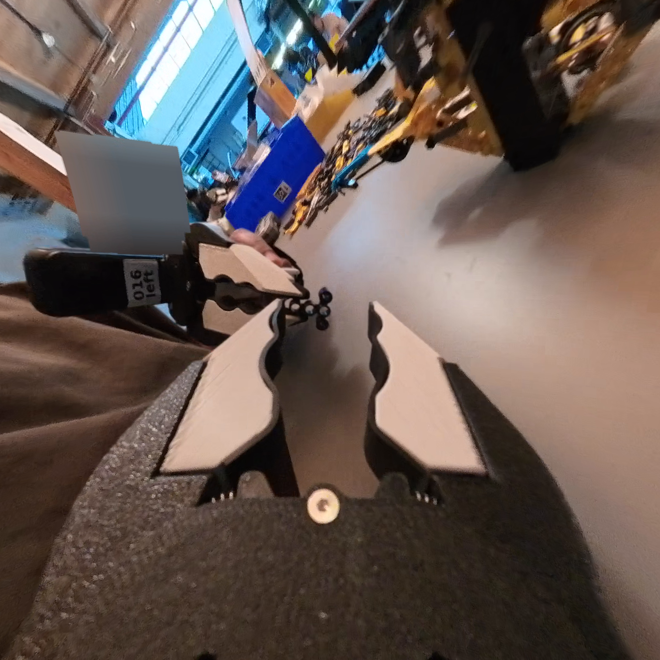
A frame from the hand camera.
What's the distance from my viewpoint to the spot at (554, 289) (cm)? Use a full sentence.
From the lens, the spot at (554, 289) is about 13.9 centimeters away.
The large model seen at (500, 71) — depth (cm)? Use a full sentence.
From the viewpoint of this photo, the large model seen at (500, 71) is 15.3 centimeters away.
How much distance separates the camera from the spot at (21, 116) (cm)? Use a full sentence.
In camera coordinates, the spot at (21, 116) has a depth of 378.0 centimeters.
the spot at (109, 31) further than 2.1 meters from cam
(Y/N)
Y
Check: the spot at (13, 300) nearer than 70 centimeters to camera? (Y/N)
Y
